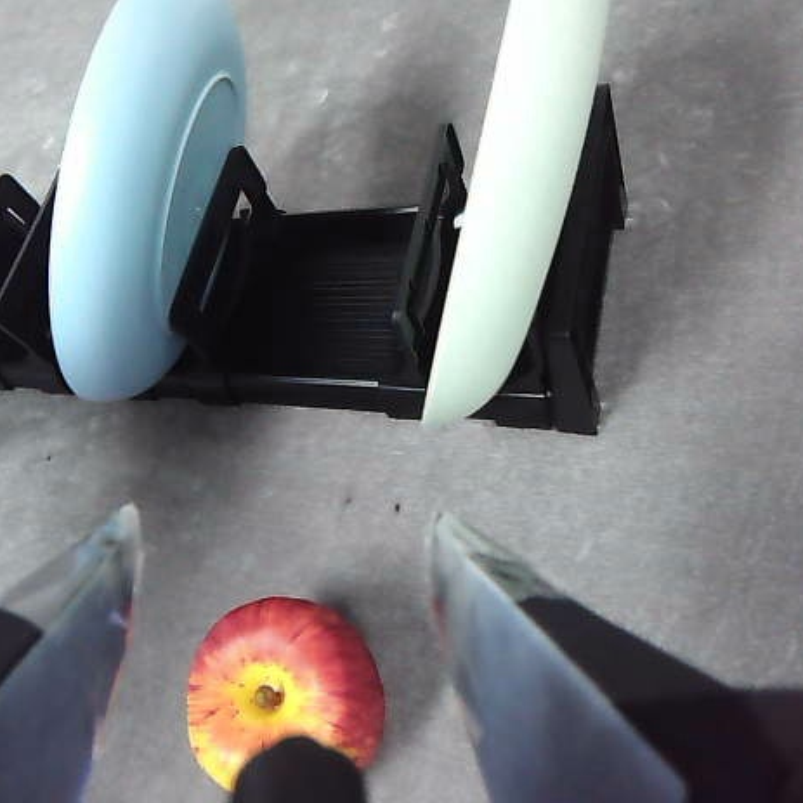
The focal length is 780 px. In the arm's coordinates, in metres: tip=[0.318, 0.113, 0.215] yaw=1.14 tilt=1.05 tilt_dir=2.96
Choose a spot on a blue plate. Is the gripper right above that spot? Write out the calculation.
Blue plate: pixel (144, 179)
Where the gripper would land: (498, 759)
Offset right in the image ≈ -0.074 m
Offset up in the image ≈ 0.173 m
Image right, in the arm's axes = (cos(yaw), sin(yaw)) = (cos(1.14), sin(1.14)) = (0.418, 0.909)
Image up, in the arm's axes = (-sin(yaw), cos(yaw)) = (-0.909, 0.418)
Move = offset right × image right + offset up × image up = -0.074 × (0.418, 0.909) + 0.173 × (-0.909, 0.418) = (-0.188, 0.005) m
Goal = tip + move = (0.318, 0.113) + (-0.188, 0.005) = (0.130, 0.118) m
Distance to move = √((-0.188)² + 0.005²) = 0.188 m
Lined up (within 0.02 m)? 0.188 ≥ 0.02, so no
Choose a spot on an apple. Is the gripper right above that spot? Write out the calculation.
Apple: pixel (288, 682)
Where the gripper would land: (498, 759)
Offset right in the image ≈ -0.059 m
Offset up in the image ≈ 0.019 m
Image right, in the arm's axes = (cos(yaw), sin(yaw)) = (cos(1.14), sin(1.14)) = (0.418, 0.909)
Image up, in the arm's axes = (-sin(yaw), cos(yaw)) = (-0.909, 0.418)
Move = offset right × image right + offset up × image up = -0.059 × (0.418, 0.909) + 0.019 × (-0.909, 0.418) = (-0.042, -0.046) m
Goal = tip + move = (0.318, 0.113) + (-0.042, -0.046) = (0.276, 0.067) m
Distance to move = √((-0.042)² + (-0.046)²) = 0.062 m
Lined up (within 0.02 m)? 0.062 ≥ 0.02, so no
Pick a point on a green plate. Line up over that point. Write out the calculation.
Green plate: pixel (515, 196)
Where the gripper would land: (498, 759)
Offset right in the image ≈ 0.050 m
Offset up in the image ≈ 0.103 m
Image right, in the arm's axes = (cos(yaw), sin(yaw)) = (cos(1.14), sin(1.14)) = (0.418, 0.909)
Image up, in the arm's axes = (-sin(yaw), cos(yaw)) = (-0.909, 0.418)
Move = offset right × image right + offset up × image up = 0.050 × (0.418, 0.909) + 0.103 × (-0.909, 0.418) = (-0.073, 0.089) m
Goal = tip + move = (0.318, 0.113) + (-0.073, 0.089) = (0.245, 0.202) m
Distance to move = √((-0.073)² + 0.089²) = 0.115 m
Lined up before the move (within 0.02 m)? 0.115 ≥ 0.02, so no
